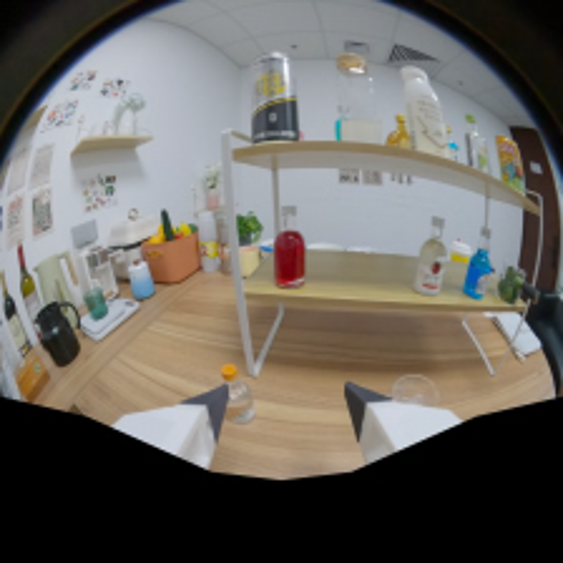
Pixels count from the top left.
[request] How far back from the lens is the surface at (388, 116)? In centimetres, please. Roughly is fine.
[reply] 139 cm
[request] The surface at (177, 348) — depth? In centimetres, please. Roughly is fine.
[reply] 40 cm
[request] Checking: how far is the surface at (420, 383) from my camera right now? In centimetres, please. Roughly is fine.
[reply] 21 cm
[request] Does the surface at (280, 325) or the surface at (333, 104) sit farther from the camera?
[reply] the surface at (333, 104)
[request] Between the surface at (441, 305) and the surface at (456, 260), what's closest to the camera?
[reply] the surface at (441, 305)
